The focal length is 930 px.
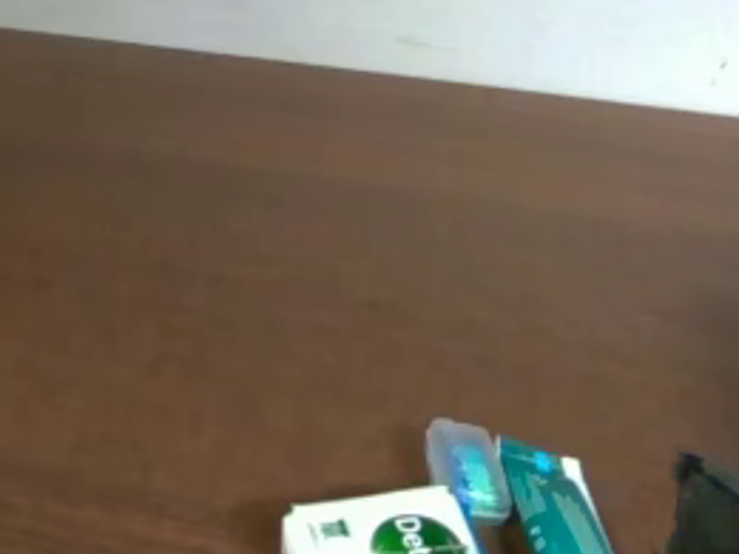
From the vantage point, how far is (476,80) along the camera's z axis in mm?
636

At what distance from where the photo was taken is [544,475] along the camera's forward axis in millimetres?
327

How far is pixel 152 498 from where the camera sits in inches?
12.48

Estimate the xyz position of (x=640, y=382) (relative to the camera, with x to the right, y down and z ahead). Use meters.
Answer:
(0.106, 0.041, 0.394)

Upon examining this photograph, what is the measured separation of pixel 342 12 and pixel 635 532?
0.409 meters

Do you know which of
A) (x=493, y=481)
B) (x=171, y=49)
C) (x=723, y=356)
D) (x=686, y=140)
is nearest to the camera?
(x=493, y=481)

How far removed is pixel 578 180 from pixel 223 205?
19.8 centimetres

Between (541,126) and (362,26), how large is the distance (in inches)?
5.52

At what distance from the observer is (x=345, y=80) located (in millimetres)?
619

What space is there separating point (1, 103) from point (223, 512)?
0.358 m

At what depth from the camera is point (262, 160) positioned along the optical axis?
1.706 ft

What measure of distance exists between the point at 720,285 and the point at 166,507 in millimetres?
280

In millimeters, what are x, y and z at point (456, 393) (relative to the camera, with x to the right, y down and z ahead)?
(32, 45, 378)

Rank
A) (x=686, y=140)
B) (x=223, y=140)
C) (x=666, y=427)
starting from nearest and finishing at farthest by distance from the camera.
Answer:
(x=666, y=427) < (x=223, y=140) < (x=686, y=140)

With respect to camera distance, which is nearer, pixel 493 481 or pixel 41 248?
pixel 493 481

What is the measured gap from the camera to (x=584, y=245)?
47.4 centimetres

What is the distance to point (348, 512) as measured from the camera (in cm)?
28.4

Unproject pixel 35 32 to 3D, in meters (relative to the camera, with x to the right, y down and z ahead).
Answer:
(-0.252, -0.184, 0.658)

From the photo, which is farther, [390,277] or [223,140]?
[223,140]

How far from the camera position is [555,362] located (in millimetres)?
399

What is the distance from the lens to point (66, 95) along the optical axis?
57.1 cm

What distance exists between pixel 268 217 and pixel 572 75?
0.261 meters

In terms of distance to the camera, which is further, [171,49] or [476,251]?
[171,49]
